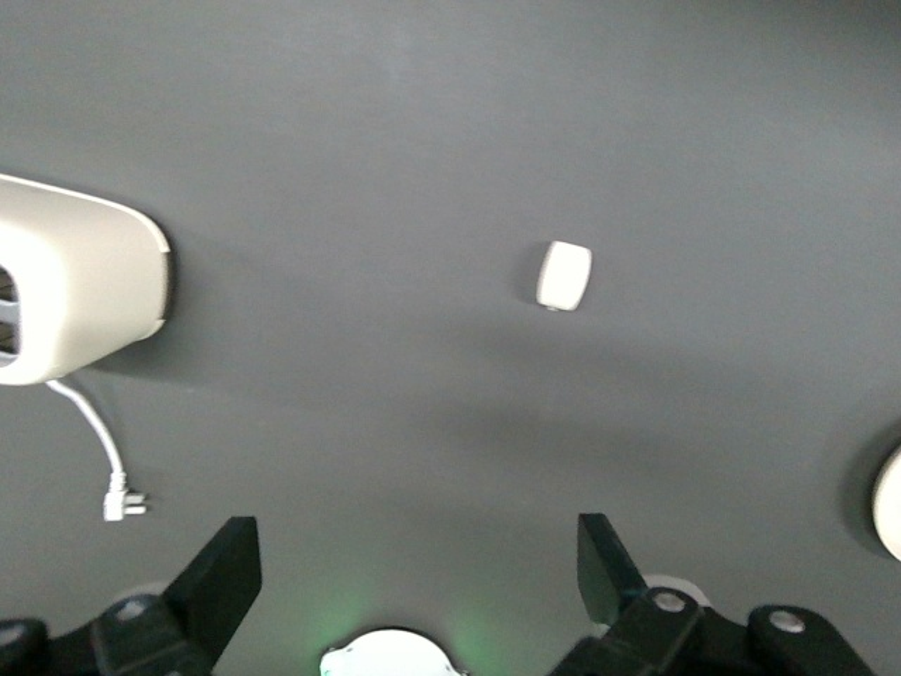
- required jaw opening for the bun (cm): 4.6
- the loose power plug observed depth (cm): 62.6
- physical length of the bun (cm): 6.4
- distance camera to the bun (cm): 51.6
